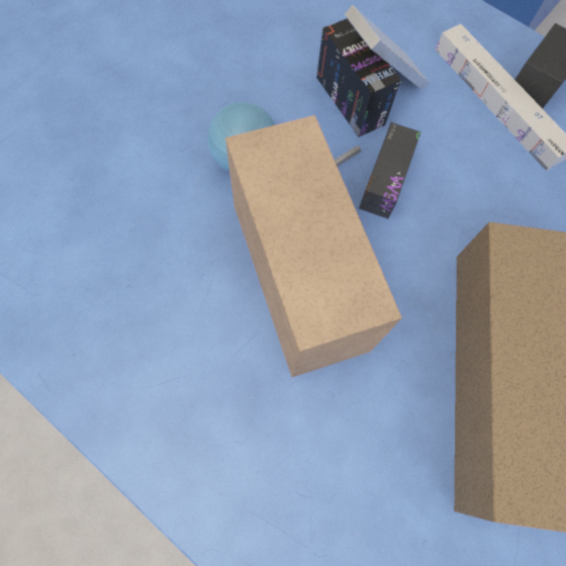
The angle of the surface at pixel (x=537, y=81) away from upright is 0°.
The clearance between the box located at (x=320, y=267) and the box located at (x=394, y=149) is 42 mm.
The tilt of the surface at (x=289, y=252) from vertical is 90°.
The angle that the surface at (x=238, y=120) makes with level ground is 9°.
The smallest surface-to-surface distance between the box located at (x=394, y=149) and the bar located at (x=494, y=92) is 108 mm.
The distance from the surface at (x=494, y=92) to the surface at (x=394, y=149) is 144 mm.
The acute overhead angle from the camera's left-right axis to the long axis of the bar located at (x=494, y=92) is 58°.
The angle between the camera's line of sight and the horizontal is 70°.
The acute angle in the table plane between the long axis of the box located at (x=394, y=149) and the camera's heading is 16°.
